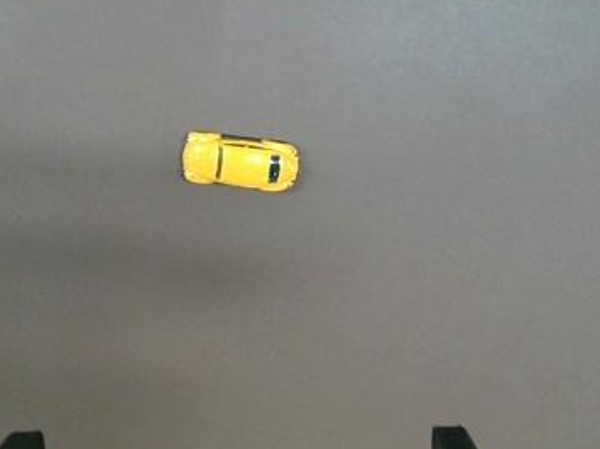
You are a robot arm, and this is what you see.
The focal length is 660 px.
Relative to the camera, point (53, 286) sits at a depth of sixty-six centimetres.
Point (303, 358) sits sixty-six centimetres from the camera.
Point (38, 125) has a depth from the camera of sixty-two centimetres.
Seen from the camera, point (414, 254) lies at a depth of sixty-three centimetres.
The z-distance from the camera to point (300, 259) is sixty-four centimetres.
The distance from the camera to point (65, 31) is sixty centimetres.
